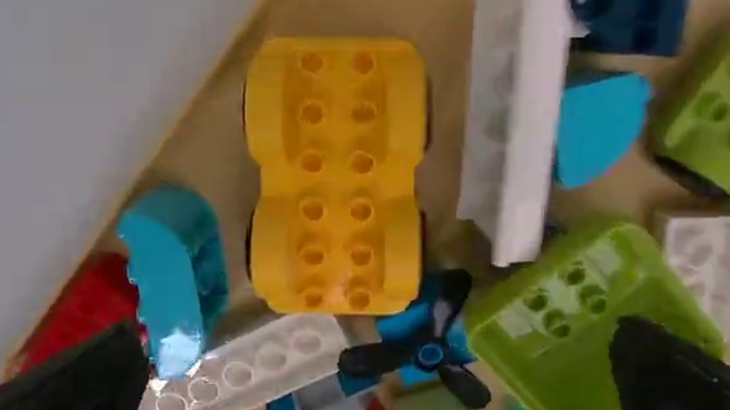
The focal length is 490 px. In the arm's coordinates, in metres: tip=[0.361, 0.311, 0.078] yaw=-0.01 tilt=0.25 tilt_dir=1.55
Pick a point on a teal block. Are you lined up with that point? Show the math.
Teal block: at (175, 276)
Going straight down, the gripper lands at: (378, 229)
Error right in the image ≈ -0.069 m
Error up in the image ≈ -0.016 m
Image right, in the arm's axes = (cos(yaw), sin(yaw)) = (cos(-0.01), sin(-0.01)) = (1.000, -0.010)
Image up, in the arm's axes = (-sin(yaw), cos(yaw)) = (0.010, 1.000)
Move = error right × image right + error up × image up = -0.069 × (1.000, -0.010) + (-0.016) × (0.010, 1.000) = (-0.069, -0.015) m
Goal = tip + move = (0.361, 0.311) + (-0.069, -0.015) = (0.292, 0.296) m
Length of the move = √((-0.069)² + (-0.015)²) = 0.071 m
Lined up (within 0.02 m)? 0.071 ≥ 0.02, so no
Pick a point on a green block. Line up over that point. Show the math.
Green block: at (578, 320)
Going straight down, the gripper lands at: (378, 229)
Error right in the image ≈ 0.075 m
Error up in the image ≈ -0.040 m
Image right, in the arm's axes = (cos(yaw), sin(yaw)) = (cos(-0.01), sin(-0.01)) = (1.000, -0.010)
Image up, in the arm's axes = (-sin(yaw), cos(yaw)) = (0.010, 1.000)
Move = error right × image right + error up × image up = 0.075 × (1.000, -0.010) + (-0.040) × (0.010, 1.000) = (0.075, -0.041) m
Goal = tip + move = (0.361, 0.311) + (0.075, -0.041) = (0.436, 0.270) m
Length of the move = √(0.075² + (-0.041)²) = 0.085 m
Already lined up (within 0.02 m)? 0.085 ≥ 0.02, so no
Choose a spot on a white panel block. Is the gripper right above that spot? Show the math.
White panel block: at (516, 91)
Going straight down, the gripper lands at: (378, 229)
Error right in the image ≈ 0.041 m
Error up in the image ≈ 0.046 m
Image right, in the arm's axes = (cos(yaw), sin(yaw)) = (cos(-0.01), sin(-0.01)) = (1.000, -0.010)
Image up, in the arm's axes = (-sin(yaw), cos(yaw)) = (0.010, 1.000)
Move = error right × image right + error up × image up = 0.041 × (1.000, -0.010) + 0.046 × (0.010, 1.000) = (0.041, 0.046) m
Goal = tip + move = (0.361, 0.311) + (0.041, 0.046) = (0.402, 0.357) m
Length of the move = √(0.041² + 0.046²) = 0.062 m
Lined up (within 0.02 m)? 0.062 ≥ 0.02, so no
